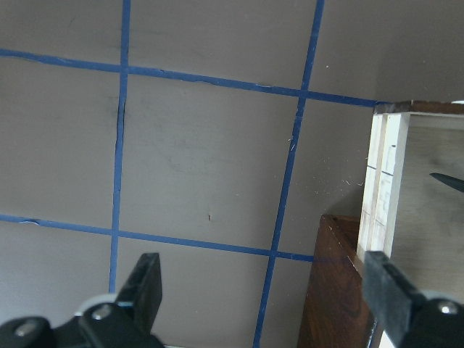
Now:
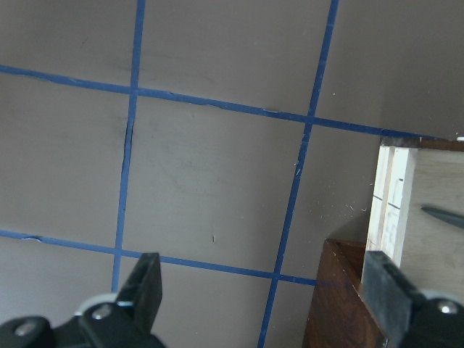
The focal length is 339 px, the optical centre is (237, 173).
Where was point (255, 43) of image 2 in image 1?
[245, 16]
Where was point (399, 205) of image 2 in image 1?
[391, 171]
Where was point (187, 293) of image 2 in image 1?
[185, 273]
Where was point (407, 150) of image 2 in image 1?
[400, 115]
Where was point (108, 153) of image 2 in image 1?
[101, 133]
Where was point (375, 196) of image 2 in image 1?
[369, 166]
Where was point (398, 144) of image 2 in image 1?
[390, 110]
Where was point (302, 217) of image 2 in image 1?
[298, 194]
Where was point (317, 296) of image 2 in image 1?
[315, 272]
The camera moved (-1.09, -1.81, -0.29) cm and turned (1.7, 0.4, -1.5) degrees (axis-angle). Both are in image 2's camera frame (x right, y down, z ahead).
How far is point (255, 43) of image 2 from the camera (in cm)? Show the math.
Match in image 1: (245, 16)
Lens distortion: small
Without the rotation = (245, 16) rotated by (-1.7, -0.4, 1.5) degrees = (246, 28)
Disparity in y = 28 − 43 = -15 px
Pixels from centre = 28 − 173 = -145 px
Depth = (focal length × move down − pixels from centre × move ahead) / disparity = (339 × (-1.81) − (-145) × (-0.29)) / (-15) = (-613.59 − 42.05) / (-15) = -655.64 / (-15) = 43.7 cm
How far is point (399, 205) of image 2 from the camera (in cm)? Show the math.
Match in image 1: (391, 171)
Lens distortion: small
Without the rotation = (391, 171) rotated by (-1.7, -0.4, 1.5) degrees = (388, 185)
Disparity in y = 185 − 205 = -20 px
Pixels from centre = 185 − 173 = 12 px
Depth = (focal length × move down − pixels from centre × move ahead) / disparity = (339 × (-1.81) − 12 × (-0.29)) / (-20) = (-613.59 − (-3.48)) / (-20) = -610.11 / (-20) = 30.5 cm
